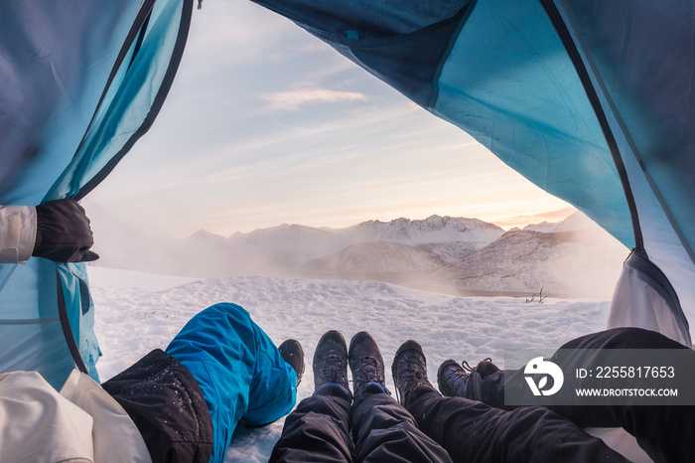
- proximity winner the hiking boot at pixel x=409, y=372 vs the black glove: the black glove
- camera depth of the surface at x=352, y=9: 106.0 cm
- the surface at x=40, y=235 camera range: 80.5 cm
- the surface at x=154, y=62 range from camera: 110.9 cm
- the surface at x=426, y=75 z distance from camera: 115.5 cm
